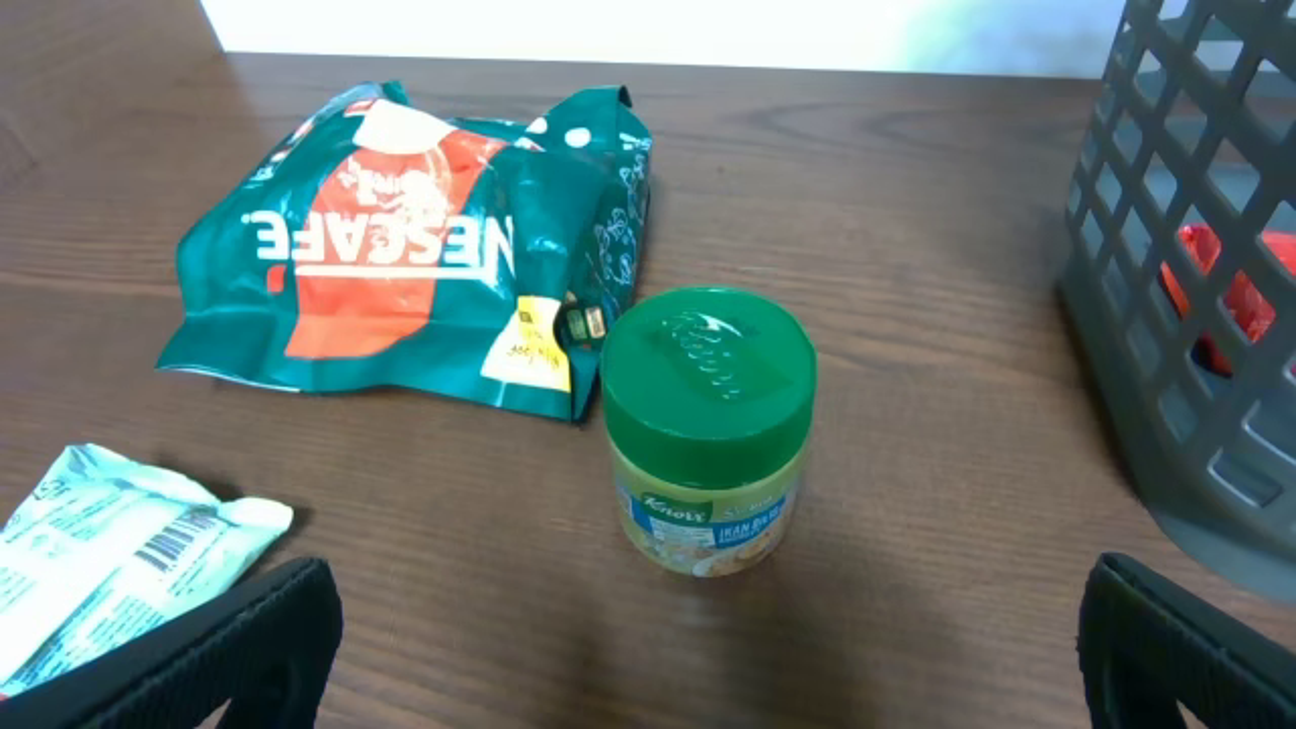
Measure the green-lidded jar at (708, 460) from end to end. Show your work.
Physical size ~ 9.9 cm
Edge pixels: (708, 288), (708, 576)
Apparent size = 576 - 288 = 288 px
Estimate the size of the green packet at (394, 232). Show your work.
Physical size ~ 19.8 cm
Edge pixels: (209, 213), (638, 258)
Apparent size = sqrt((638 - 209)**2 + (258 - 213)**2) = 431 px
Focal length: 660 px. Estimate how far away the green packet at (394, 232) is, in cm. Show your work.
Depth = focal length * physical size / apparent size = 660 * 19.8 / 431 = 30.3 cm
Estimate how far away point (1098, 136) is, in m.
0.294
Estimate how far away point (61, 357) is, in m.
0.331
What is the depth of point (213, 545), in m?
0.229
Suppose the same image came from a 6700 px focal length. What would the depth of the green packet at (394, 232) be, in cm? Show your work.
Depth = focal length * physical size / apparent size = 6700 * 19.8 / 431 = 307.8 cm
